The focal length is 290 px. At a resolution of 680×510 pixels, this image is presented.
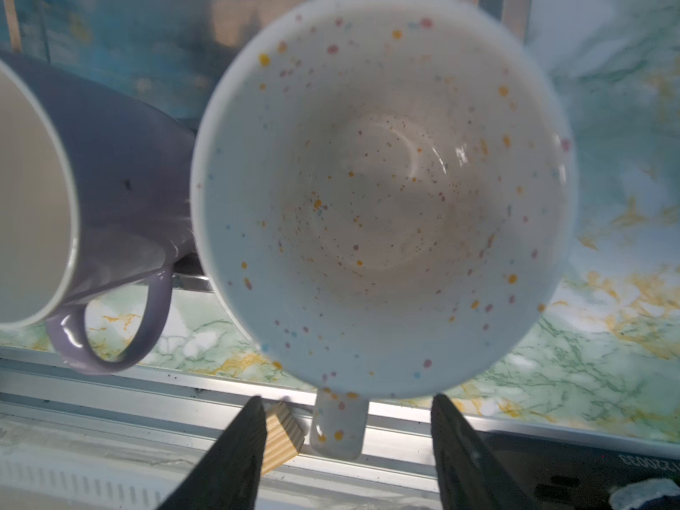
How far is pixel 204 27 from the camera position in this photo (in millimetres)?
156

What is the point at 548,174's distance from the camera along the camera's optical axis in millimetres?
68

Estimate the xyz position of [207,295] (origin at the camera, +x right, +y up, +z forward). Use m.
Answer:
(-0.086, -0.025, 0.186)

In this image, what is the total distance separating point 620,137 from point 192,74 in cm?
22.8

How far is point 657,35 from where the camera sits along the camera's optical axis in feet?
0.424

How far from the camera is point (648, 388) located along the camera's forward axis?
0.161 meters

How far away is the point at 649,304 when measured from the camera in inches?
6.00

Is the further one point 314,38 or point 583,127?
point 583,127

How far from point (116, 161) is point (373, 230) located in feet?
0.366

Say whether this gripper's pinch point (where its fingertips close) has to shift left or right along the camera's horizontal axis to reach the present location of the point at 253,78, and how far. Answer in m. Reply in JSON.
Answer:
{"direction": "left", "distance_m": 0.021}

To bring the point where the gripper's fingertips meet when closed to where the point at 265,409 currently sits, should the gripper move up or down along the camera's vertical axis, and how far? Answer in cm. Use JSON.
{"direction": "down", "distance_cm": 4.9}

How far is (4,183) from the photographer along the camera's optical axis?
4.74 inches

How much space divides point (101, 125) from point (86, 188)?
0.022 meters

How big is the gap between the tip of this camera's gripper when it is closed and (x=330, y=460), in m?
0.129

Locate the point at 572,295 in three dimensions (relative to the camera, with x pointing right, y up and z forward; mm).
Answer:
(127, -21, 157)

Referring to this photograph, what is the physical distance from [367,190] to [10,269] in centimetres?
15.4

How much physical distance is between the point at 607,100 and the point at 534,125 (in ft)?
0.385

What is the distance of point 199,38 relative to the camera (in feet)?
0.515

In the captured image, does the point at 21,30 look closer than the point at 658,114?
No

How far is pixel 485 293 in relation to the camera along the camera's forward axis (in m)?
0.087

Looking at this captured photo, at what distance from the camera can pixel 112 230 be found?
9.8 cm

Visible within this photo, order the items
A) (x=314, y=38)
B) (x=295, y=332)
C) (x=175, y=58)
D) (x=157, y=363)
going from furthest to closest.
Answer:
(x=157, y=363) > (x=175, y=58) > (x=295, y=332) > (x=314, y=38)

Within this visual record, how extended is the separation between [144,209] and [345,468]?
191 millimetres

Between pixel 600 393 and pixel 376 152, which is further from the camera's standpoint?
pixel 600 393

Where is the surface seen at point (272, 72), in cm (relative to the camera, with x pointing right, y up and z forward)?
(-1.6, 4.1, 6.8)

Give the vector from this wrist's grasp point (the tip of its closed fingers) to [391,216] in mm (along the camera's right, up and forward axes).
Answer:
(27, 68, 55)

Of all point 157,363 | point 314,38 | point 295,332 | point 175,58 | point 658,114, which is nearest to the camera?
point 314,38
